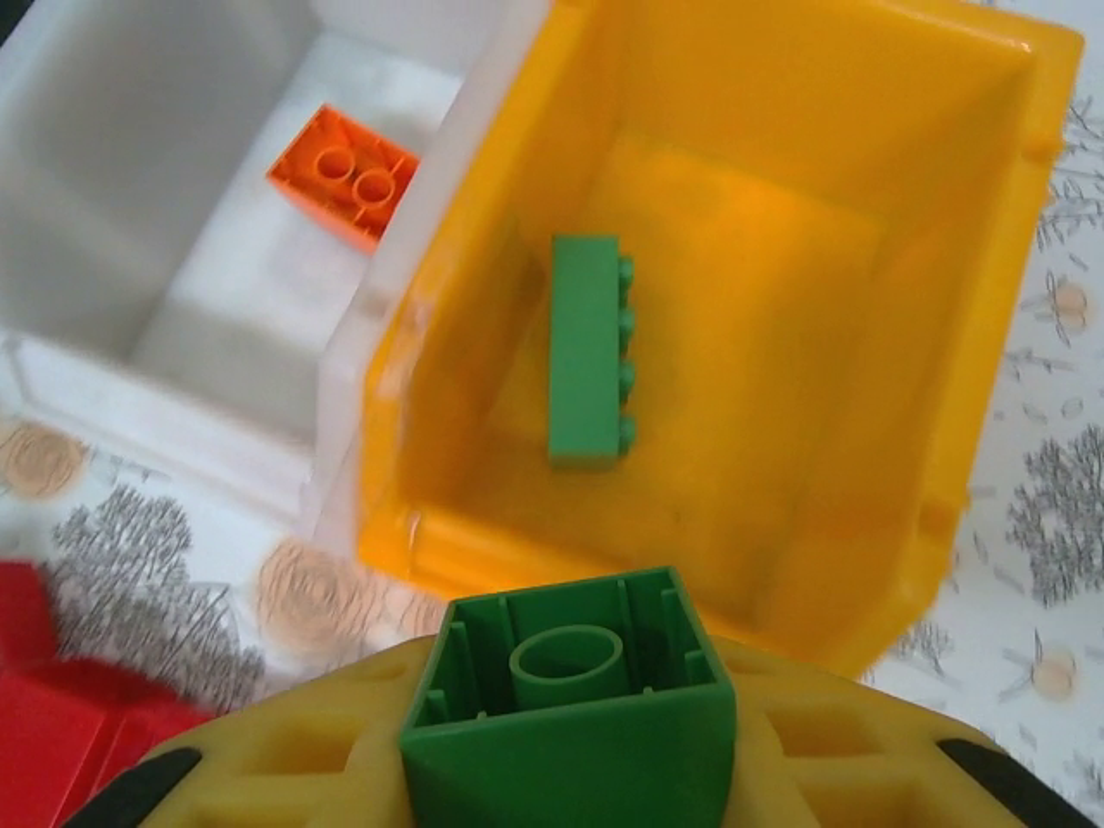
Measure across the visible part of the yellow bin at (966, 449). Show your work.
Physical size ≈ 13.2 cm
Edge pixels: (389, 224), (995, 371)
Apparent size = √((995 − 389)² + (371 − 224)²) = 624 px
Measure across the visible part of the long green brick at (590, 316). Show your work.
Physical size ≈ 6.4 cm
Edge pixels: (590, 237), (590, 461)
Apparent size = 461 − 237 = 224 px
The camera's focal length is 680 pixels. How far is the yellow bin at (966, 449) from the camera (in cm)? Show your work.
Distance from the camera = focal length × physical size ÷ apparent size = 680 × 13.2 ÷ 624 = 14.4 cm
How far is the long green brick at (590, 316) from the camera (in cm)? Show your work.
Distance from the camera = focal length × physical size ÷ apparent size = 680 × 6.4 ÷ 224 = 19.4 cm
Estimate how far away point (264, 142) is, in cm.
24.1
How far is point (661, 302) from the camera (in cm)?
22.2
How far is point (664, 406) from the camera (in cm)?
21.4
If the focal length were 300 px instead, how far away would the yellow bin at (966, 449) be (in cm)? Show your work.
Distance from the camera = focal length × physical size ÷ apparent size = 300 × 13.2 ÷ 624 = 6.3 cm
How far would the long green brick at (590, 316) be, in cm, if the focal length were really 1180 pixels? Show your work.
Distance from the camera = focal length × physical size ÷ apparent size = 1180 × 6.4 ÷ 224 = 33.7 cm
